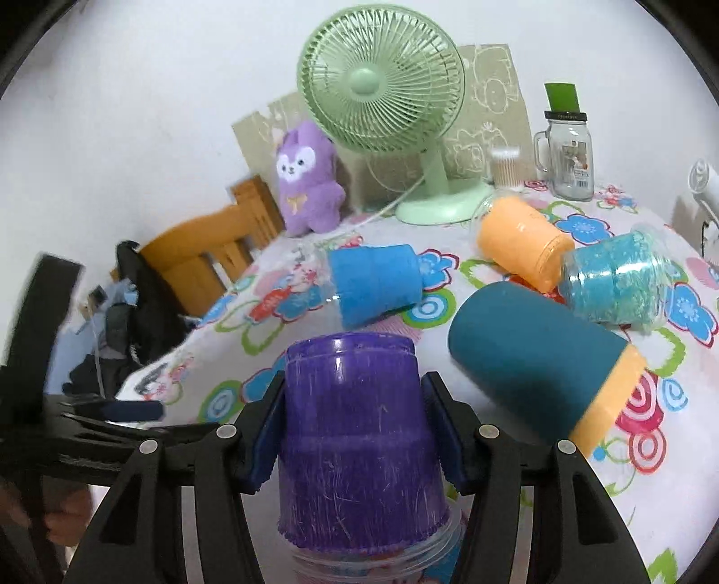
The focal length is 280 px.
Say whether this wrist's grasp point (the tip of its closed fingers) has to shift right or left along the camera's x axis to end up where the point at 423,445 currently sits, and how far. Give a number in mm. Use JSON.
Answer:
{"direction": "right", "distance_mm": 21}

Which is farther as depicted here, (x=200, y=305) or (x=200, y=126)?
(x=200, y=305)

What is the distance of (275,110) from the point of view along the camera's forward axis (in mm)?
448

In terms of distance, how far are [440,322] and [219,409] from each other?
0.21 m

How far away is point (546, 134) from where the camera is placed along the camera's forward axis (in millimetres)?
284

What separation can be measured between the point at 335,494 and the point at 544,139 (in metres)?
0.50

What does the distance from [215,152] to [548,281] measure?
2.297 ft

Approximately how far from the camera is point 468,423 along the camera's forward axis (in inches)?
3.10

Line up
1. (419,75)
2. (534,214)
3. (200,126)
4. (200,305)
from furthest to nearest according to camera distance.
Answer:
(200,305) > (200,126) > (419,75) > (534,214)

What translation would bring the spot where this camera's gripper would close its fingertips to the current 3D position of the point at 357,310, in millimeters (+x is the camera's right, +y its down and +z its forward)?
(-1, -34, 85)

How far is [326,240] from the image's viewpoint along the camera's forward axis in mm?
451

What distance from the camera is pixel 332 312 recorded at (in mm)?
277

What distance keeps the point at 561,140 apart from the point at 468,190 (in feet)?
0.59

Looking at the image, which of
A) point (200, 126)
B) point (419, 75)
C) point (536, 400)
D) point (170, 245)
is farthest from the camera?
point (170, 245)

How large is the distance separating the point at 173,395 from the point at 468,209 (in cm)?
44.5

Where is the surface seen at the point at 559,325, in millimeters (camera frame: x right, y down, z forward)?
(97, 9, 106)

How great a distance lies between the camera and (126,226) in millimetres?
738

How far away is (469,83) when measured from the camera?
1.123ft

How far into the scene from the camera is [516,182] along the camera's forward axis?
373 millimetres

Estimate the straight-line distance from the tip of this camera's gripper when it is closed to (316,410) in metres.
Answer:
0.05

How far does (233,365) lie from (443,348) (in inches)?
7.94

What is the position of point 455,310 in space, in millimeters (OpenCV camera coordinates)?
(81, 3, 218)

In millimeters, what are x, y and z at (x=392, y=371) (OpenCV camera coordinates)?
(12, 21, 89)

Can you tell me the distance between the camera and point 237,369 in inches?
9.91

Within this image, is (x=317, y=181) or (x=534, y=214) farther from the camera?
(x=317, y=181)

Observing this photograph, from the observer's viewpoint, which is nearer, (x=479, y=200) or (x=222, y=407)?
(x=222, y=407)

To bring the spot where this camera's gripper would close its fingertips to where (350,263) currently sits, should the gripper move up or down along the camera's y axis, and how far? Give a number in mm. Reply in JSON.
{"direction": "up", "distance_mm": 69}
